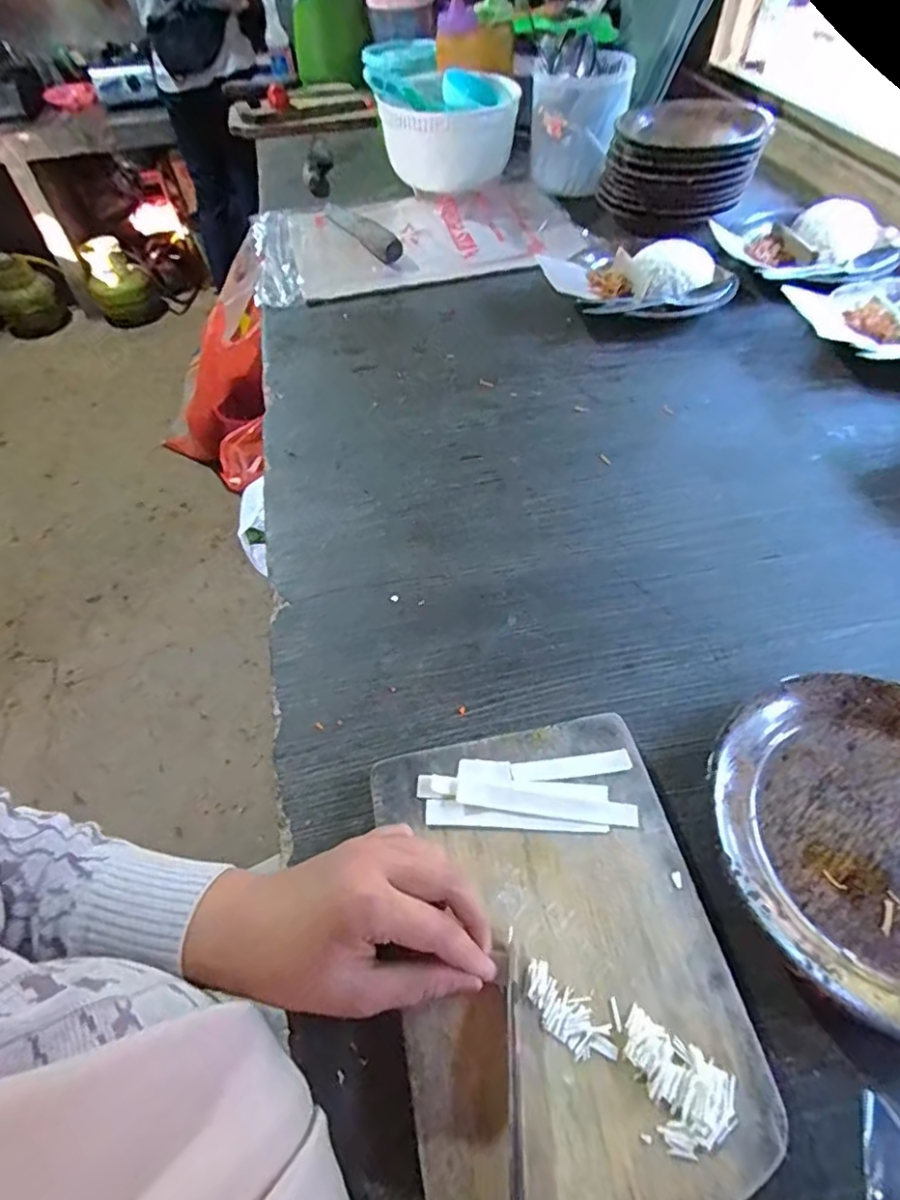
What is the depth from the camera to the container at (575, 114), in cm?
85.7
